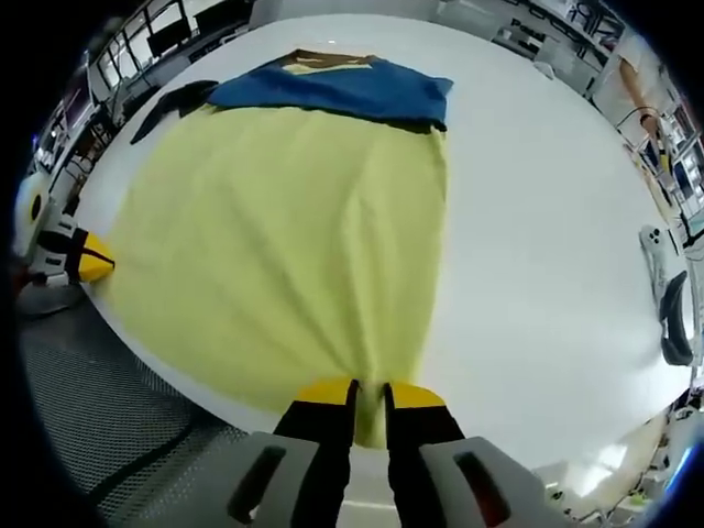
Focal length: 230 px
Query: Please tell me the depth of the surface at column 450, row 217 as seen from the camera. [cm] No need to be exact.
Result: ~15 cm.
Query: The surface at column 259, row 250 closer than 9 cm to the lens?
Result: No.
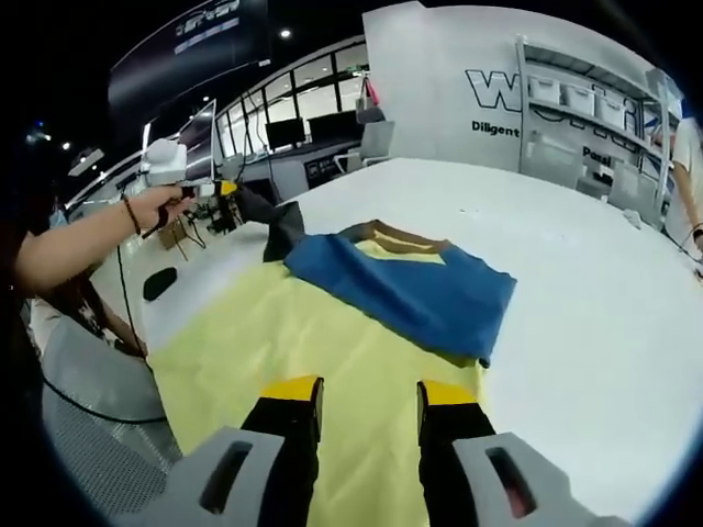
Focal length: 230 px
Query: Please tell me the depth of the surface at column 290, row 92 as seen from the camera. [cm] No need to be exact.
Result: ~319 cm.
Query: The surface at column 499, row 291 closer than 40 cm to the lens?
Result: Yes.
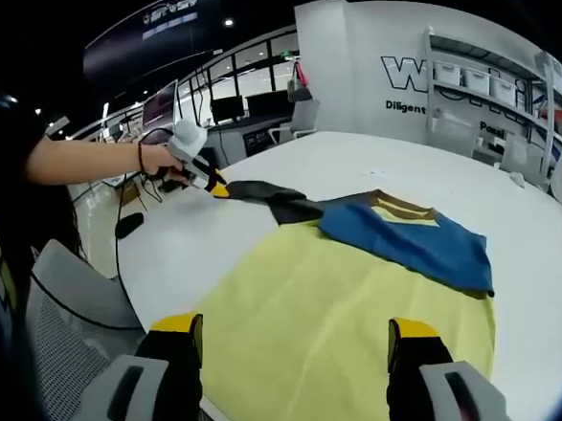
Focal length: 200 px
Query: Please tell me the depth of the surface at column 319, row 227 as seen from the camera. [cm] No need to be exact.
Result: ~30 cm.
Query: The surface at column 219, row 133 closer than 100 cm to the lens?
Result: No.
